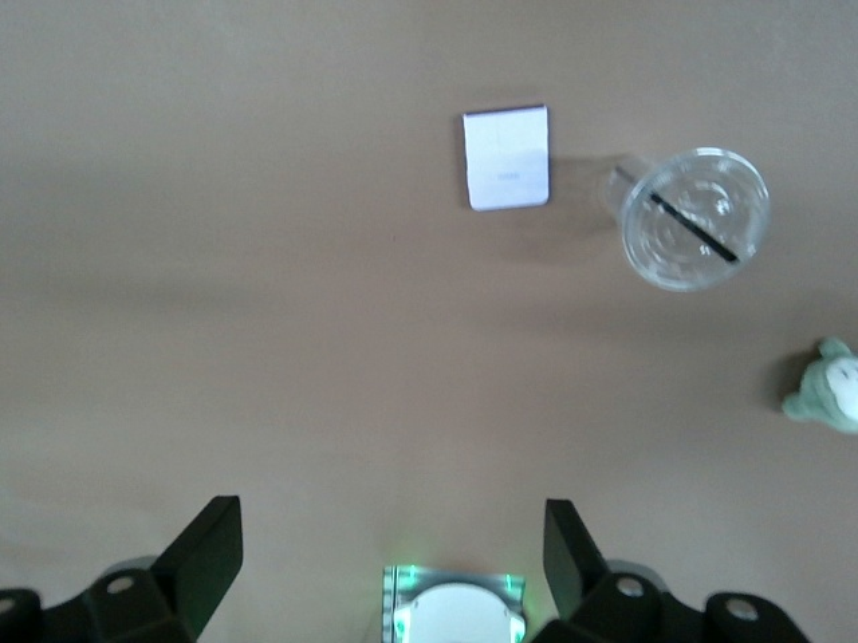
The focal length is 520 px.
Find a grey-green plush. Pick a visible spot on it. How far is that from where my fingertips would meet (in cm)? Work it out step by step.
Where the fingertips would meet: at (398, 512), depth ~ 16.4 cm
Grey-green plush: at (827, 389), depth ~ 50.6 cm
Ahead = object depth - fingertip depth = 50.6 - 16.4 = 34.2 cm
Right of the fingertips ~ 40.1 cm
Down from the fingertips ~ 0.5 cm
Straight-line distance = sqrt(ahead**2 + right**2 + down**2) = sqrt(34.2**2 + 40.1**2 + 0.5**2) = 52.7 cm
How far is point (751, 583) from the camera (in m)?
0.694
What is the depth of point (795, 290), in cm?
52.3
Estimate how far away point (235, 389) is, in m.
0.610
